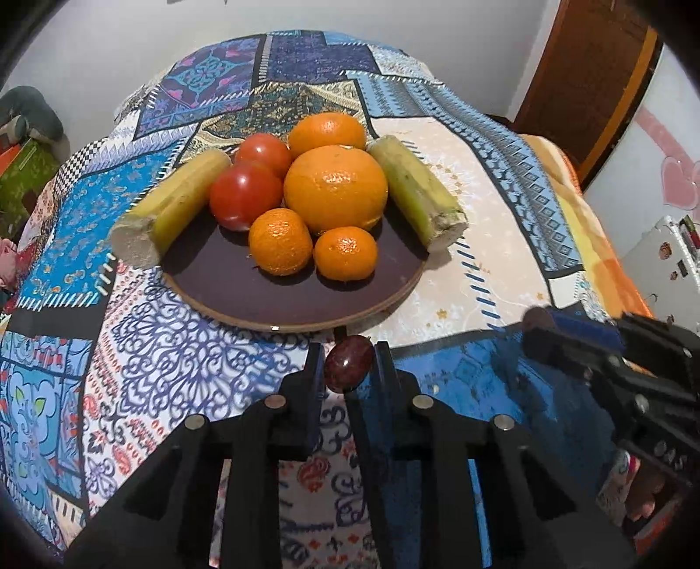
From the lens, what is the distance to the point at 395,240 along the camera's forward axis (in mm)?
184

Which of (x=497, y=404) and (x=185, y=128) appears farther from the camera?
(x=185, y=128)

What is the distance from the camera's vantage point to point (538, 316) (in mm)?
115

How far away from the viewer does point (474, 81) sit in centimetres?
132.0

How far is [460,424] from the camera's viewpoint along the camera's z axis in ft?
0.219

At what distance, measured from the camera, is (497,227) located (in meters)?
0.203

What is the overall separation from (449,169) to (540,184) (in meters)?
0.108

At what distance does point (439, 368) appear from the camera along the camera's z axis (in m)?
0.140

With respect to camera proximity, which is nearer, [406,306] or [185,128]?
[406,306]

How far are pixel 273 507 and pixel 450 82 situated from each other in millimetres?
1970

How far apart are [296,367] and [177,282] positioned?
7.9 centimetres

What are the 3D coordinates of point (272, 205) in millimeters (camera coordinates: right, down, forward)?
(-47, -47, 154)

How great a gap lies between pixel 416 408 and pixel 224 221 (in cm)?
14.4

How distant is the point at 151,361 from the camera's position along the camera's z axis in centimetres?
11.7

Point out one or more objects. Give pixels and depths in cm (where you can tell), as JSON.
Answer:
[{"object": "dark round plate", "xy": [245, 293], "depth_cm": 14.1}, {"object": "wooden door", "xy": [591, 88]}, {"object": "patchwork bedspread", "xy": [131, 350], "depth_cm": 11.8}, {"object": "dark red grape", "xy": [349, 362], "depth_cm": 11.4}]

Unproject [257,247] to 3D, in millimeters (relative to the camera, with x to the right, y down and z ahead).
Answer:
(-49, -18, 135)

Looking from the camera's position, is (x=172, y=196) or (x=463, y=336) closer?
(x=172, y=196)

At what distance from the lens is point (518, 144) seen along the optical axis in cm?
24.2
